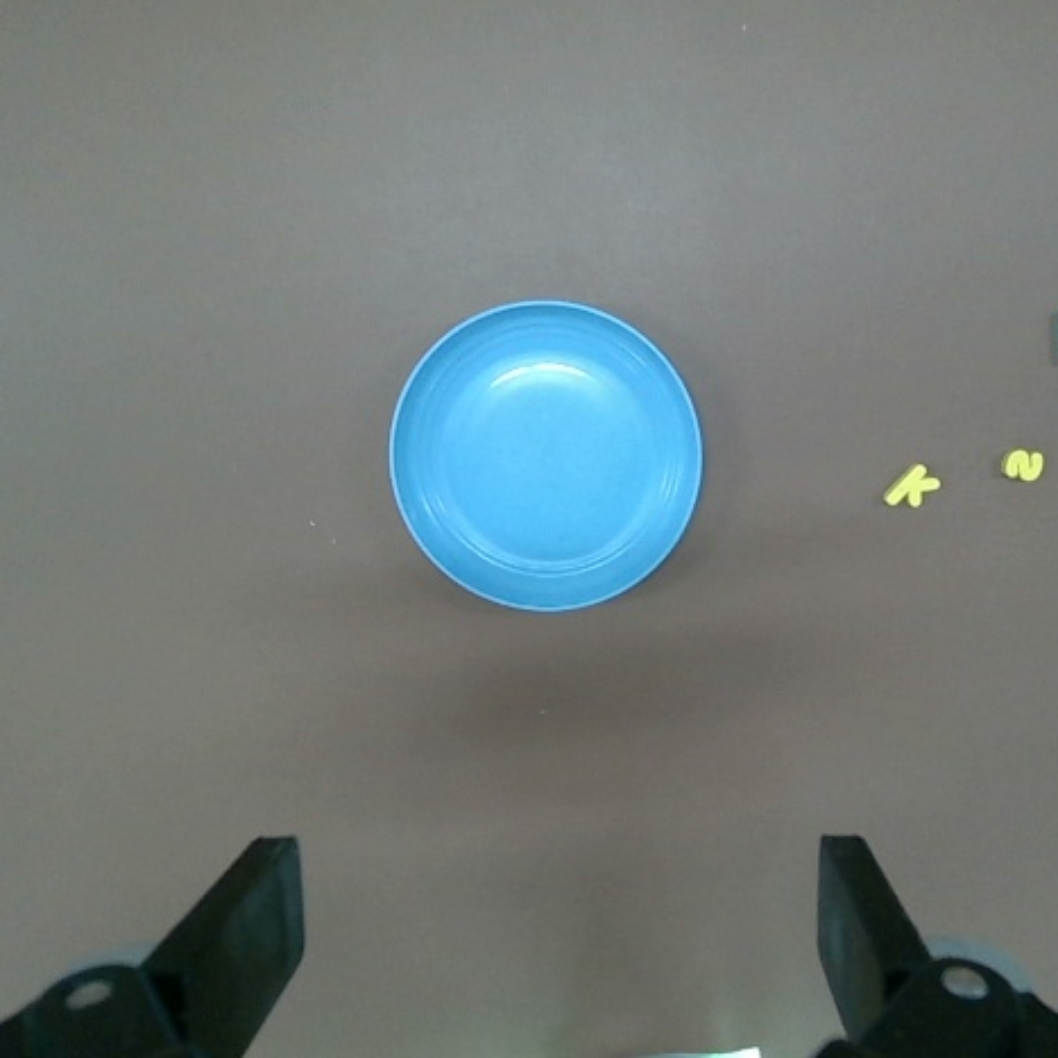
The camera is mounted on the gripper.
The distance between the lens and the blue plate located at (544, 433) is 57.0cm.
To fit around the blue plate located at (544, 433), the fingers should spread 19.7cm.
